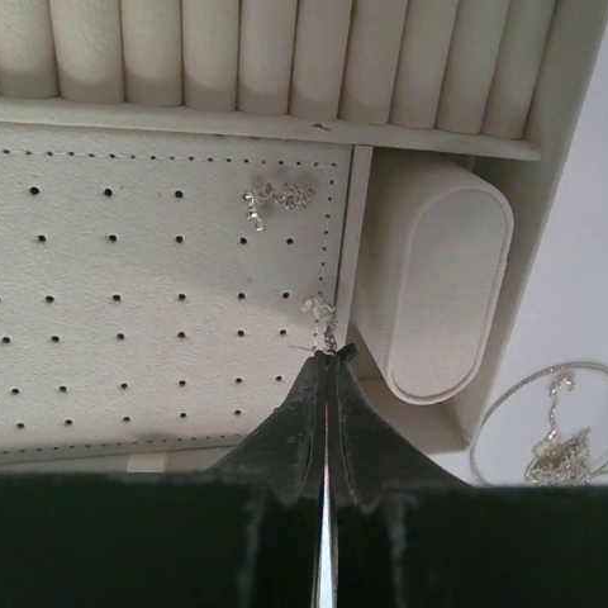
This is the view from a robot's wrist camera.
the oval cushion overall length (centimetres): 7.3
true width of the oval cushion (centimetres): 4.2
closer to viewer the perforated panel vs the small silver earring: perforated panel
